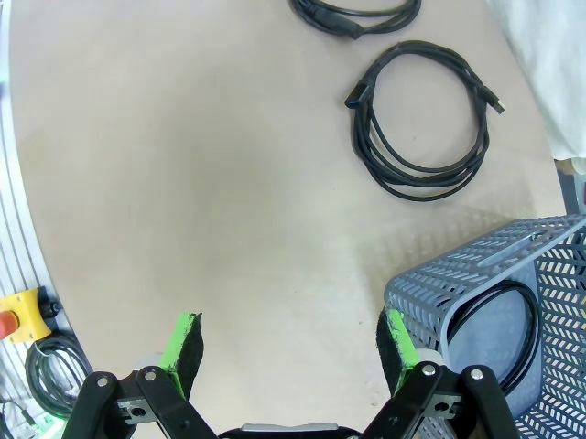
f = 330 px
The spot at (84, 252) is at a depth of 10.8 inches.
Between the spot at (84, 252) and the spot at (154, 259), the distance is 2.9 inches.
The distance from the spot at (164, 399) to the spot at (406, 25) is 15.0 inches.
